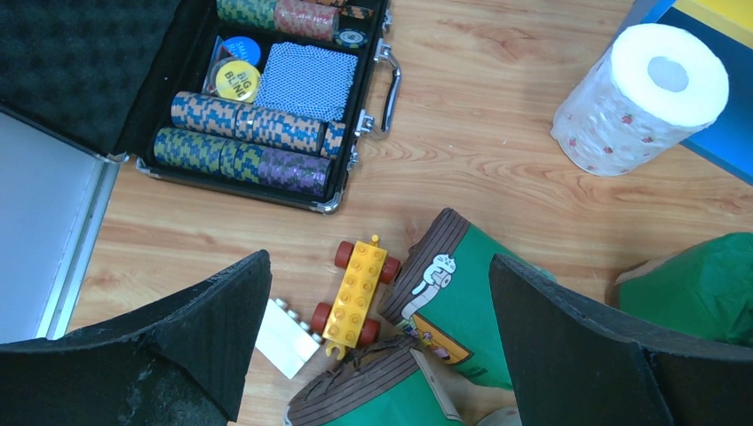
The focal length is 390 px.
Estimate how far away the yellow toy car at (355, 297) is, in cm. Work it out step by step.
Physical size ≈ 11.2 cm
Edges: (336, 348), (378, 237)
Apparent size = √((378 − 336)² + (348 − 237)²) = 119 px
Distance from the camera = focal length × physical size ÷ apparent size = 390 × 11.2 ÷ 119 = 36.7 cm
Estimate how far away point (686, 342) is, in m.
0.07
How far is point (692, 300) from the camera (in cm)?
28.2
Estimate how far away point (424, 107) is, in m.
0.45
